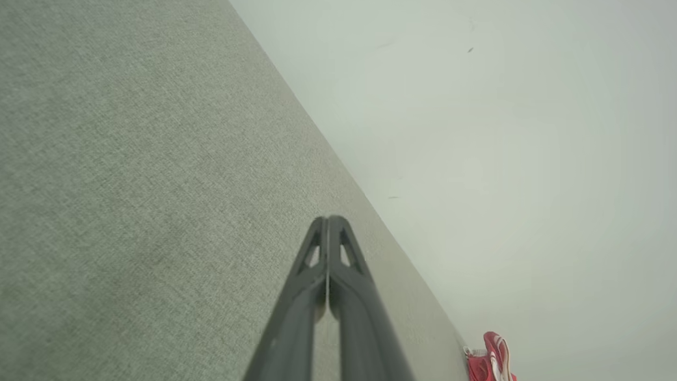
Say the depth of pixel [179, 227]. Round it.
18 cm
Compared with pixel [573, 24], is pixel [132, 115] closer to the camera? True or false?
true
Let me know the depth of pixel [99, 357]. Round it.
12 cm
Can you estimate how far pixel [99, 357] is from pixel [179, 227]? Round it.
8 cm
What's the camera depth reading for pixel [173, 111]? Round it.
23 cm
